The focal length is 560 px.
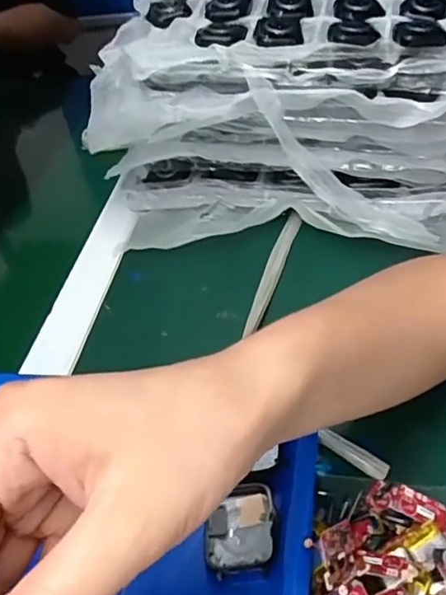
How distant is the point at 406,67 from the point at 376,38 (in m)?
0.030

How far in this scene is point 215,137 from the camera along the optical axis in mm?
474

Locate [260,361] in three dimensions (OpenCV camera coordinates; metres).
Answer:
(0.014, 0.022, 0.198)

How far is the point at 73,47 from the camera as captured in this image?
1151mm

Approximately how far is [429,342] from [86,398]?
0.568ft

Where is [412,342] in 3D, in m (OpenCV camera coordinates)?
(0.091, 0.021, 0.261)

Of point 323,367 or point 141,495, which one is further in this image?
point 323,367

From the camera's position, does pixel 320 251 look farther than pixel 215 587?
Yes

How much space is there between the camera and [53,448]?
0.534 ft

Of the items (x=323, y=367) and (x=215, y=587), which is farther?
(x=215, y=587)

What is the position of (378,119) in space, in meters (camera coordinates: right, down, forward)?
(0.116, -0.134, 0.399)

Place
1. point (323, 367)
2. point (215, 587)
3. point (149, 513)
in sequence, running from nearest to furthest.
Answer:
point (149, 513) → point (323, 367) → point (215, 587)

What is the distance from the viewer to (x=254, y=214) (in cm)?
47.8

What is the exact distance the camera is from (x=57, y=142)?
1.230m

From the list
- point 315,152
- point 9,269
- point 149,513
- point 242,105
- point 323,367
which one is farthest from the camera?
point 9,269

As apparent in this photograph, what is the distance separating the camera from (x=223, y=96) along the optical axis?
1.397 feet

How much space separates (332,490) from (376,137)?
27.2 cm

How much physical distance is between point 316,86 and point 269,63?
40 millimetres

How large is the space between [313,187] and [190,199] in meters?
0.128

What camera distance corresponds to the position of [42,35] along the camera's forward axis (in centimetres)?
100.8

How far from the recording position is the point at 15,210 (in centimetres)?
103.4

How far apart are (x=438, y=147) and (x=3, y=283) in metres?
0.823

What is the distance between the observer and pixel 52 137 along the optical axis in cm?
121.6
